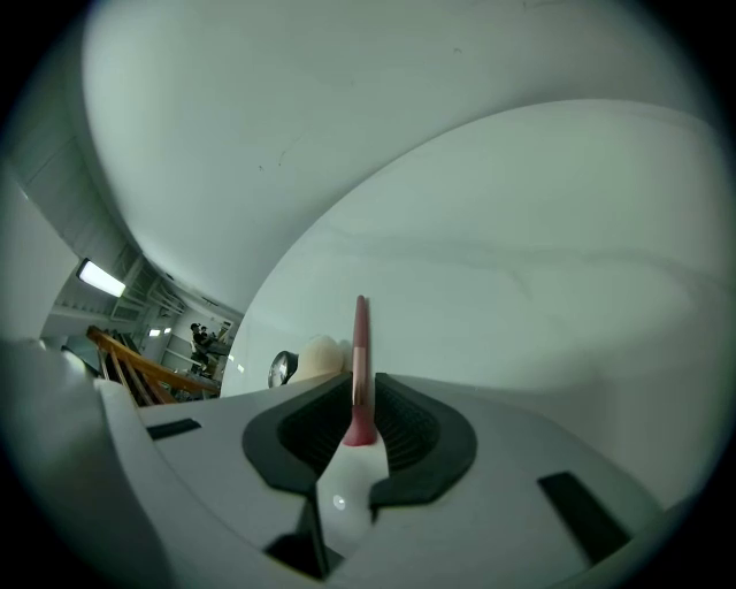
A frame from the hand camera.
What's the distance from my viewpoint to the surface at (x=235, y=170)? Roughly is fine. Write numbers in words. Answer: thirty-nine centimetres
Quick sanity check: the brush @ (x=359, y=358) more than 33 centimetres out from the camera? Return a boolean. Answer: false
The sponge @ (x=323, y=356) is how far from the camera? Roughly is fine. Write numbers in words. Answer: thirteen centimetres
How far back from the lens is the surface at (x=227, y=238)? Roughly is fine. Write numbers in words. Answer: seventy-two centimetres
